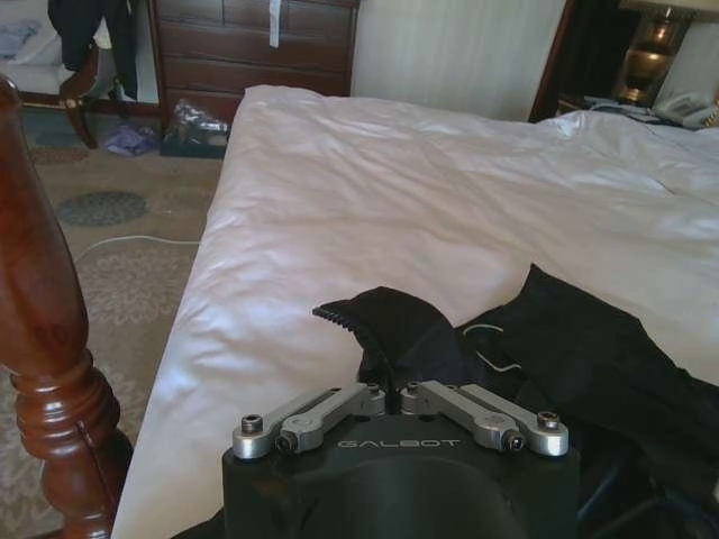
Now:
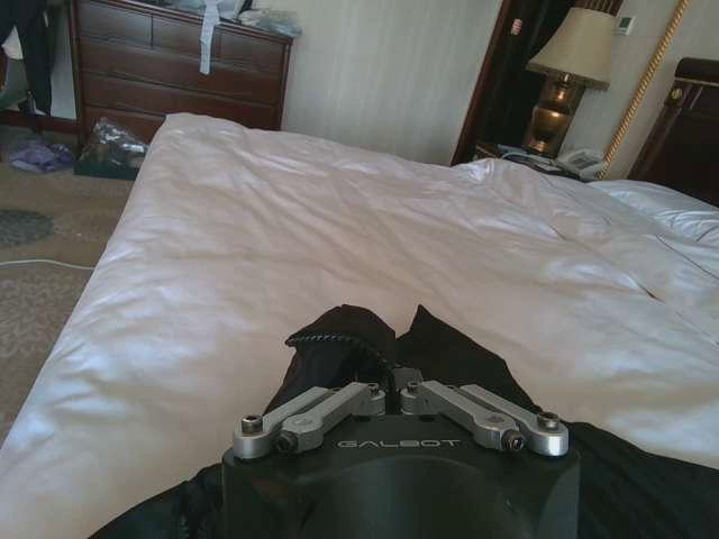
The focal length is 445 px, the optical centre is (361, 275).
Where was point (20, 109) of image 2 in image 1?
[110, 97]
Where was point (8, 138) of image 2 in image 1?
[102, 125]
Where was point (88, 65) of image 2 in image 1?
[166, 49]
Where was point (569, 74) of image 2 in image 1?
[672, 7]
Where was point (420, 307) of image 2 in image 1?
[533, 265]
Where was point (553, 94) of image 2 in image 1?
[651, 34]
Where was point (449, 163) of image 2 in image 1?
[528, 120]
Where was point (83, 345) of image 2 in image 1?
[208, 306]
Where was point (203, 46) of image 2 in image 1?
[272, 18]
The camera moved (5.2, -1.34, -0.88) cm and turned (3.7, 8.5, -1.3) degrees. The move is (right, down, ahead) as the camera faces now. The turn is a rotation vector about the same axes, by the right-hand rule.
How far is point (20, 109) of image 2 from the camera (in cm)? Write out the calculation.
Same point in image 1: (110, 97)
Lens distortion: small
Without the rotation = (110, 97) rotated by (-3.7, -8.5, 1.3) degrees = (27, 107)
Shift in x = 27 - 20 = 7 px, too small to triangulate
Estimated depth: about 266.9 cm
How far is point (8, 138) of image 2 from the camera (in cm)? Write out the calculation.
Same point in image 1: (102, 125)
Lens distortion: small
Without the rotation = (102, 125) rotated by (-3.7, -8.5, 1.3) degrees = (15, 135)
Shift in x = 15 - 8 = 7 px, too small to triangulate
Estimated depth: about 253.5 cm
